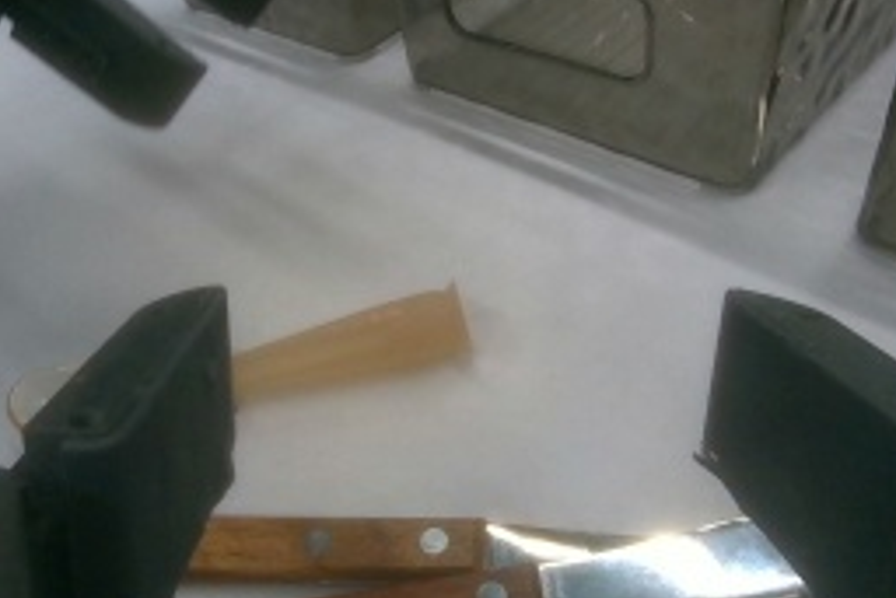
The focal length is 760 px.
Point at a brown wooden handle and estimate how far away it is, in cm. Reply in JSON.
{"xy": [257, 547], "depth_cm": 17.0}
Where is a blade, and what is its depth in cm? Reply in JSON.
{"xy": [719, 564], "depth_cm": 14.5}
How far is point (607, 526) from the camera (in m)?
0.171
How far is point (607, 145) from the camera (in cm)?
26.1
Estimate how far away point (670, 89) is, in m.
0.226
